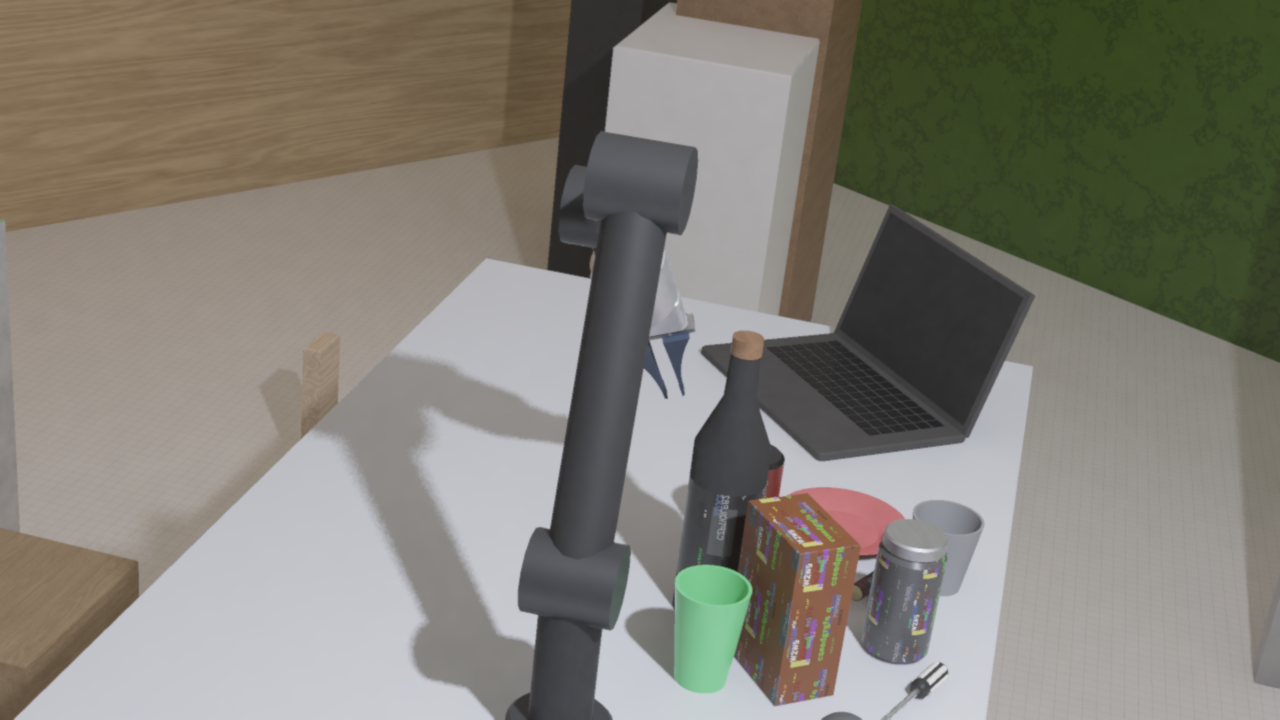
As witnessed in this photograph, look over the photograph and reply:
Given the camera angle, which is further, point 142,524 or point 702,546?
point 142,524

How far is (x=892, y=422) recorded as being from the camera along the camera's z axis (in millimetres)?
2171

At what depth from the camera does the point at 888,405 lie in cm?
221.5

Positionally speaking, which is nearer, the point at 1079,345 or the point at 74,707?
the point at 74,707

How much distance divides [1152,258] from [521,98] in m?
2.135

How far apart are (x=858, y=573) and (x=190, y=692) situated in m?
0.708

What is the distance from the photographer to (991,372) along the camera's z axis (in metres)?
2.142

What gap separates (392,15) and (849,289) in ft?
5.424

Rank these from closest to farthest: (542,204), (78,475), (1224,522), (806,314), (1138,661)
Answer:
(1138,661) → (78,475) → (1224,522) → (806,314) → (542,204)

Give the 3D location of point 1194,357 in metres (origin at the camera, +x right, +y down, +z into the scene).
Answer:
(1.539, -0.007, 4.819)

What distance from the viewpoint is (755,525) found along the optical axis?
1619 millimetres

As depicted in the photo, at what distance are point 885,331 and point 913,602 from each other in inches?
28.17

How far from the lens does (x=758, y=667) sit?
1.637m

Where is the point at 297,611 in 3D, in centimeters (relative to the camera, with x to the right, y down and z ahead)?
(-33.1, 24.3, 167.5)

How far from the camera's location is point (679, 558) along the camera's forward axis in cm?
173.0

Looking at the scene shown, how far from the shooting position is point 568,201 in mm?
1568

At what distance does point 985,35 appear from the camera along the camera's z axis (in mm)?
5326

